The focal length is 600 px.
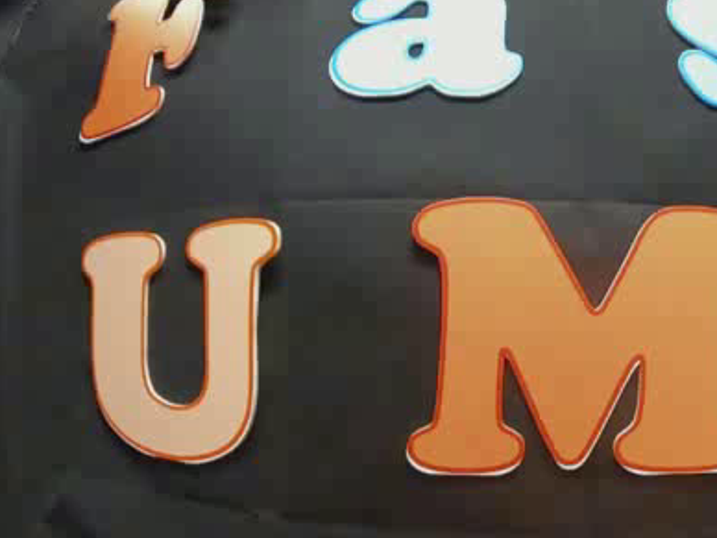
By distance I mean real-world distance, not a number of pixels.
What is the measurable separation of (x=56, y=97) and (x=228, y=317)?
0.53 meters

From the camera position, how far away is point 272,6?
0.76 meters

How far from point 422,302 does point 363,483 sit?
0.24 meters

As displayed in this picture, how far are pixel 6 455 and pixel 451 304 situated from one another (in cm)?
69.4

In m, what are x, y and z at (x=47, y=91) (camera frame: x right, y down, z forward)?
(-0.517, -0.338, 0.837)

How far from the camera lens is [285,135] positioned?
2.357 ft

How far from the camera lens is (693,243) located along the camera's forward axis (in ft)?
1.89

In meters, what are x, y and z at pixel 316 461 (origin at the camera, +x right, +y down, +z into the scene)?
(-0.052, 0.242, 0.629)

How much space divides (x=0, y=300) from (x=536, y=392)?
758mm

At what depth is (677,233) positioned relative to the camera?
582mm

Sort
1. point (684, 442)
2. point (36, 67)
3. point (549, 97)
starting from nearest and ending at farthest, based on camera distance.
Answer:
point (684, 442)
point (549, 97)
point (36, 67)

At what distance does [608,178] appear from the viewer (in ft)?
2.09

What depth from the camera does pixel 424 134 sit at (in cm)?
68.7

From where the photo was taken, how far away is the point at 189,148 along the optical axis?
0.74 m

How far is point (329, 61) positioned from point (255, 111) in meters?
0.12

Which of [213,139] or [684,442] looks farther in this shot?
[213,139]

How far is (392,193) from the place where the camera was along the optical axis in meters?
0.68

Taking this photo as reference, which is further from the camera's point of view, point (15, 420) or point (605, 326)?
point (15, 420)

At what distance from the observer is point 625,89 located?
2.135 feet

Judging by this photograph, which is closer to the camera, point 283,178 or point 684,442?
point 684,442

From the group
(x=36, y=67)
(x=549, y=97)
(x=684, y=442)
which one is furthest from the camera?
(x=36, y=67)

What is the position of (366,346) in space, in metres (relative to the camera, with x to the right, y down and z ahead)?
(0.008, 0.096, 0.643)

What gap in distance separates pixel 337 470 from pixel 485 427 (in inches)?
6.93
